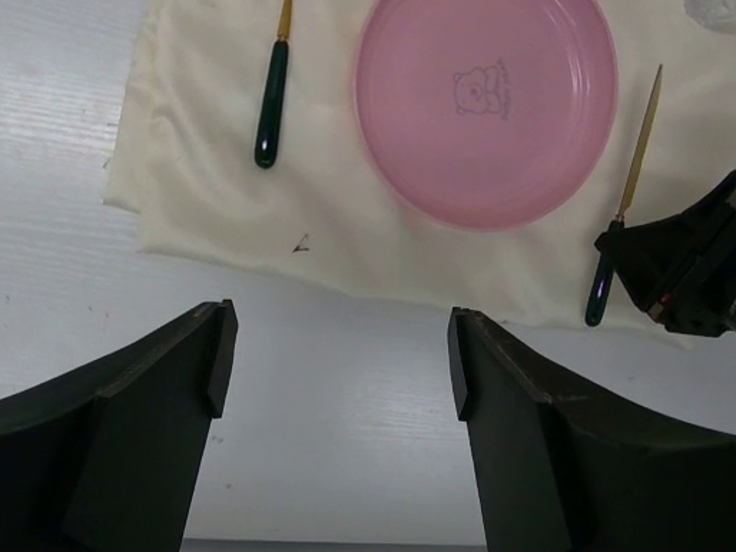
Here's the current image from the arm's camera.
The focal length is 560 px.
What's the camera's distance to the surface at (153, 528)?
104 mm
Where along the depth axis is the surface at (589, 56), counting from the camera?
419 mm
Tell me how far it is between the surface at (52, 372) and the surface at (171, 307).
91 mm
How far apart are the surface at (373, 298) and the surface at (589, 56) in real space, point to point?
245 mm
